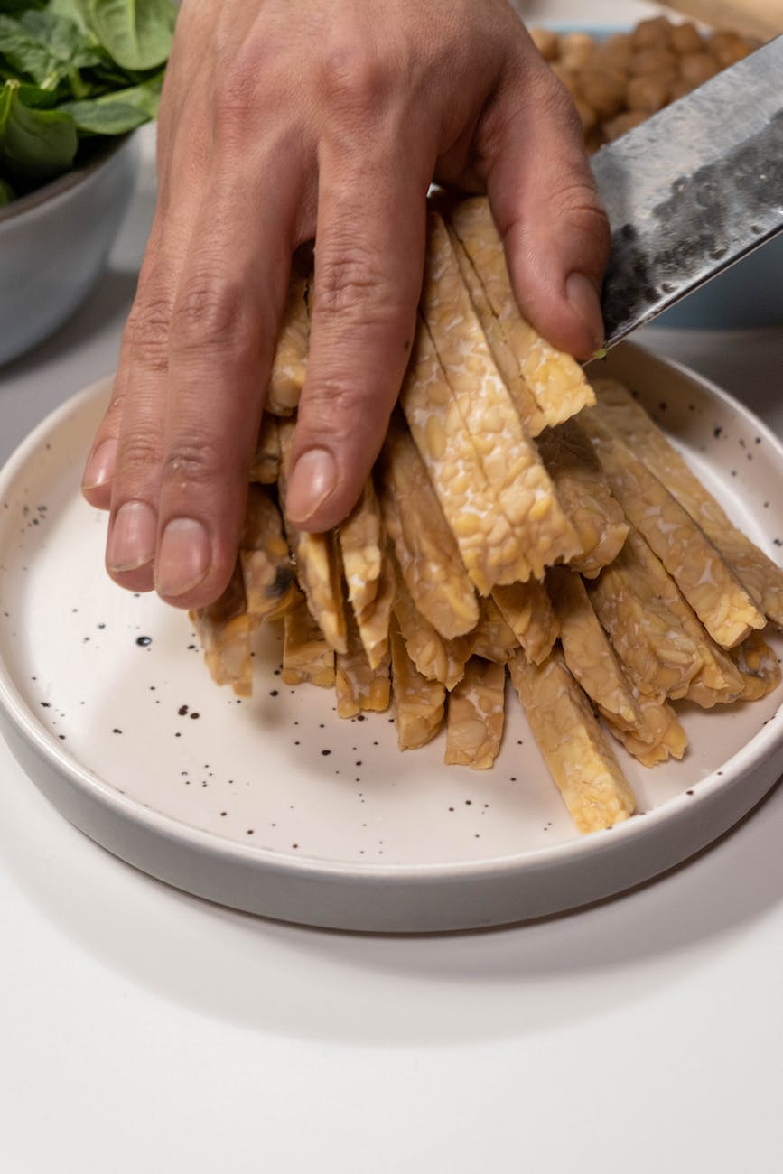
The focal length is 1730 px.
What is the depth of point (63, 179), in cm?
49.2
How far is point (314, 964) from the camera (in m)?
0.37
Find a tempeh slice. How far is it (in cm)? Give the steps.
Position in the image: (492, 414)
Endpoints: (429, 219), (548, 564)
Span in pixels = √((548 − 429)² + (564 − 219)²) = 365 px
Actual span ≈ 7.5 cm
Depth = focal length × actual span / span in pixels = 1730 × 7.5 / 365 = 35.5 cm
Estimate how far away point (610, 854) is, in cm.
35.6
